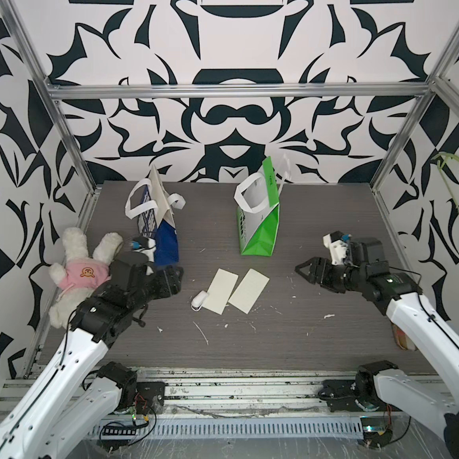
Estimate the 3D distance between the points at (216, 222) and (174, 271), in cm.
43.8
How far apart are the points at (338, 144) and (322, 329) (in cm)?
66.9
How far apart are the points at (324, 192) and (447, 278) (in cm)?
51.7
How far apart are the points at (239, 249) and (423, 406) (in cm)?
61.6
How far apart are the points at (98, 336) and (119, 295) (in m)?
0.083
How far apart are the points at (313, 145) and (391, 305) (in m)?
0.730
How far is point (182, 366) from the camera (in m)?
0.797
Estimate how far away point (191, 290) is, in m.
0.946
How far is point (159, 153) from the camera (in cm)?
115.7
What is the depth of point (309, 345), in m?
0.844
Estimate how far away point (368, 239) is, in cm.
64.3
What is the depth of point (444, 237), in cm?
90.2
